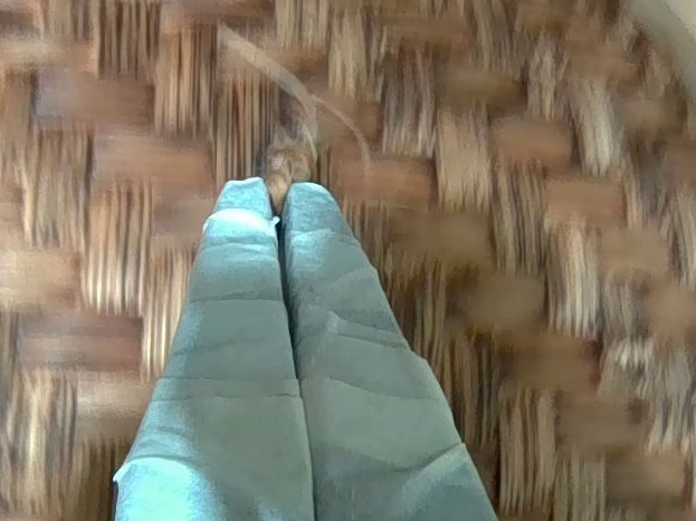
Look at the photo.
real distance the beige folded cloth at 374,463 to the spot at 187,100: no beige folded cloth in view
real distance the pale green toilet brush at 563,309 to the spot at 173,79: no pale green toilet brush in view
